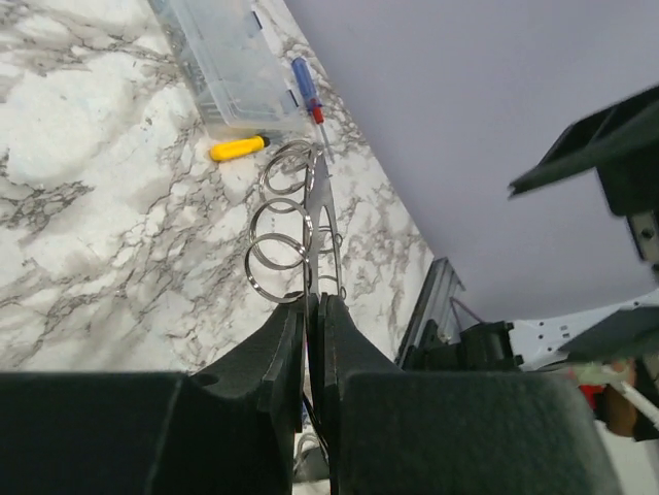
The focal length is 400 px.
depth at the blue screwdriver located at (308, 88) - 65.1 cm
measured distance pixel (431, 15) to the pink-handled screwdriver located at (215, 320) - No pink-handled screwdriver in view
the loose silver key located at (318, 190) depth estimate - Can't see any loose silver key
